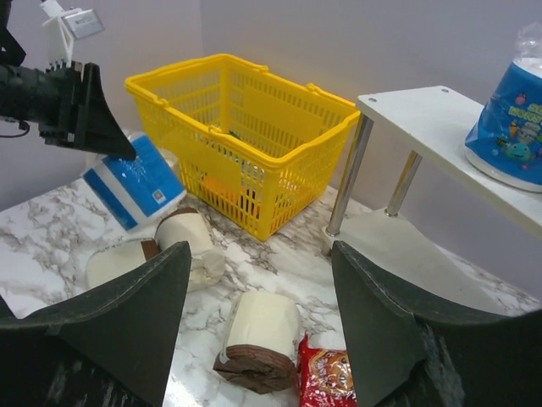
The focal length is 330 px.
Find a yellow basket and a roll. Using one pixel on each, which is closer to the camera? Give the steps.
Yellow basket: at (257, 139), depth ≈ 95.9 cm
Roll: at (257, 359), depth ≈ 43.5 cm
Depths: 43.5 < 95.9
Closer: roll
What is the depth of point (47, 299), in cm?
57.9
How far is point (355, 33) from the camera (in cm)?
68.9
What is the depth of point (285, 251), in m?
0.715
